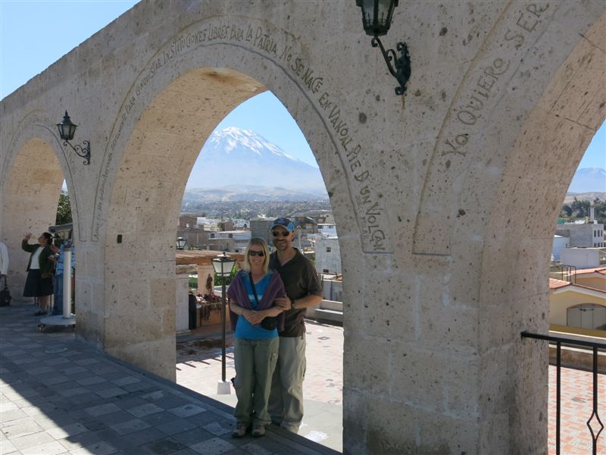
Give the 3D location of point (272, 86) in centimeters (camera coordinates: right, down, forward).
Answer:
(-22, -100, 352)

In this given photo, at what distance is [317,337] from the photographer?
11836mm

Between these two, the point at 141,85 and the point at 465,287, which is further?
the point at 141,85

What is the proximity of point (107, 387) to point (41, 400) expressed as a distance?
1.80ft

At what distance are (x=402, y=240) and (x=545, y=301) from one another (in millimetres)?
985

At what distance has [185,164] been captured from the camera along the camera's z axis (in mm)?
5773

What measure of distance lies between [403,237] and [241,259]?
11786mm

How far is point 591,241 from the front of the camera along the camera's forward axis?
47.3 metres

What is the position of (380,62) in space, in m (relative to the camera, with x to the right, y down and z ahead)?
(0.45, -0.96, 2.88)

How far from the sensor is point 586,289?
1296 centimetres

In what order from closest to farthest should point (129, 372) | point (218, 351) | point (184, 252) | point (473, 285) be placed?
point (473, 285)
point (129, 372)
point (218, 351)
point (184, 252)

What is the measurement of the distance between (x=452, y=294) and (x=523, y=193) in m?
0.64

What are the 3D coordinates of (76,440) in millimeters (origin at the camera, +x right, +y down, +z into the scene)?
(-1531, 1444, 3336)

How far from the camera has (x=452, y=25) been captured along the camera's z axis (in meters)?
2.55

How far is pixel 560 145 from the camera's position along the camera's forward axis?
102 inches

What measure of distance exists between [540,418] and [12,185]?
924 centimetres

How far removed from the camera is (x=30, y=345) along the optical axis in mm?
5910

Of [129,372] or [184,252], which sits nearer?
[129,372]

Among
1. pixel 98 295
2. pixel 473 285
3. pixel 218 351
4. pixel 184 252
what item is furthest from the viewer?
pixel 184 252

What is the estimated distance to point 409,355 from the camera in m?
2.75

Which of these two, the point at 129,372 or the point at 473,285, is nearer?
the point at 473,285

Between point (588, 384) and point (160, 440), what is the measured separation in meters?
7.45

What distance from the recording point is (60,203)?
17906mm
